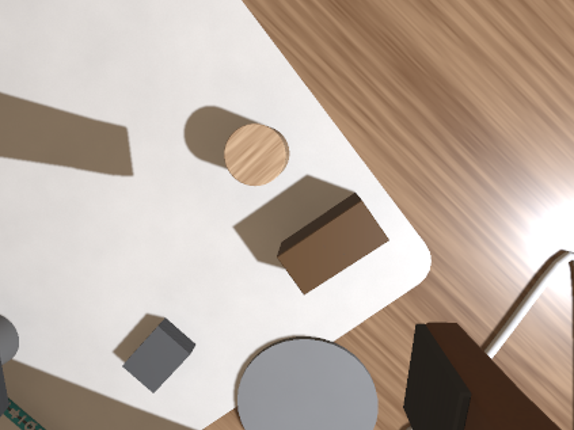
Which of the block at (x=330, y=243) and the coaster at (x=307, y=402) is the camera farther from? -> coaster
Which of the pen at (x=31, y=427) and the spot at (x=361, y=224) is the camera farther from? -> pen at (x=31, y=427)
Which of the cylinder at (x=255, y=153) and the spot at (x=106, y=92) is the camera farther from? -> spot at (x=106, y=92)
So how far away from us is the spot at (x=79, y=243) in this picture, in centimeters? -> 27.1
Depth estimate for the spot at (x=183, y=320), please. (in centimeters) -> 27.4
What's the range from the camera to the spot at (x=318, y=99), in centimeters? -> 24.9
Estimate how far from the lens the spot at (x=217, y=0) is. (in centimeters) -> 24.3
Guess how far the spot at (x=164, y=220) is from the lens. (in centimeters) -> 26.5
